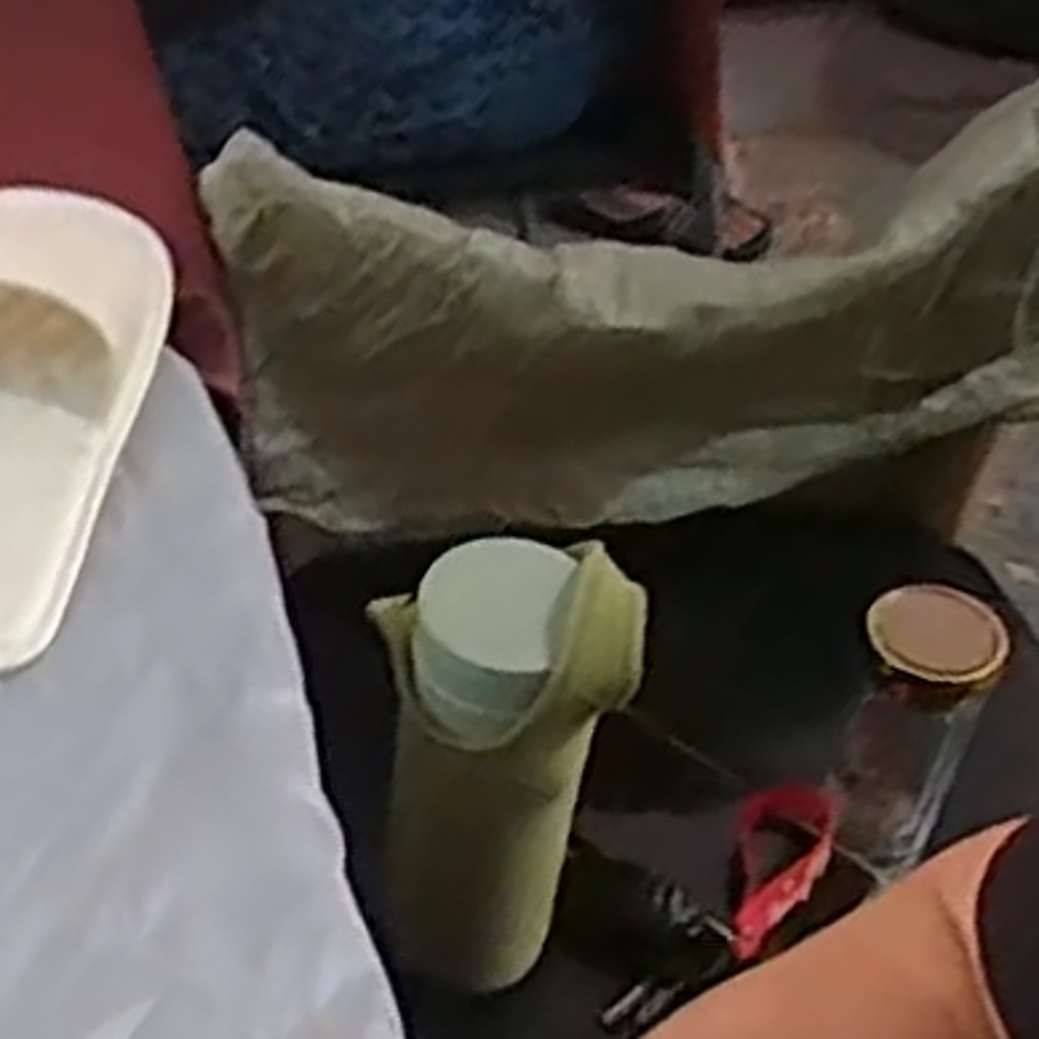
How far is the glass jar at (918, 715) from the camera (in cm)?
76.3
